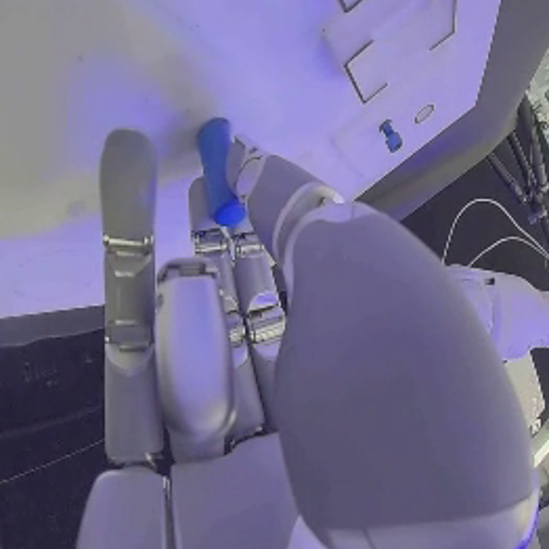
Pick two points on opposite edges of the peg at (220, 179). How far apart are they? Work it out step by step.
Real size ≈ 4.7 cm
Edge pixels: (209, 121), (230, 228)
Size in the image = √((230 - 209)² + (228 - 121)²) = 109 px
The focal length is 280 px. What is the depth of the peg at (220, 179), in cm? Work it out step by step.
Depth = focal length × real size / size in the image = 280 × 4.7 / 109 = 12.1 cm
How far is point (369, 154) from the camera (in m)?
0.27
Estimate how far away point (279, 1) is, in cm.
9.7
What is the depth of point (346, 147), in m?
0.23
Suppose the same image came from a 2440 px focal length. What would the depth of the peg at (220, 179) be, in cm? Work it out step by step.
Depth = focal length × real size / size in the image = 2440 × 4.7 / 109 = 105.2 cm
